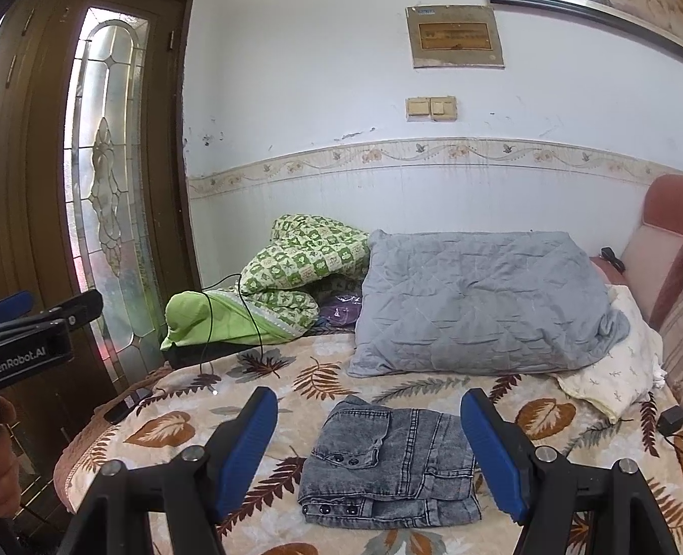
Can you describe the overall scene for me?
A folded denim garment lies on a bed or couch covered with a leaf-print cloth, between two black and blue gripper arms. Behind it are a grey quilted pillow and a bundled green and white blanket against a white wall. A dark door with a decorative glass panel stands on the left.

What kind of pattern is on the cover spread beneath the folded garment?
Brown, orange and grey leaves

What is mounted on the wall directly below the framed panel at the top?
It is a set of yellowed light switches.

Report the point-to-point distance between the grey washed-denim pants @ [392, 465] and the spot at [487, 87].
Approx. 111.5 cm.

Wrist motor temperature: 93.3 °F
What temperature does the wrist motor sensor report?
The wrist motor sensor reports 93.3 °F.

depth from camera for the grey quilted pillow @ [481, 304]
Approx. 62.6 cm.

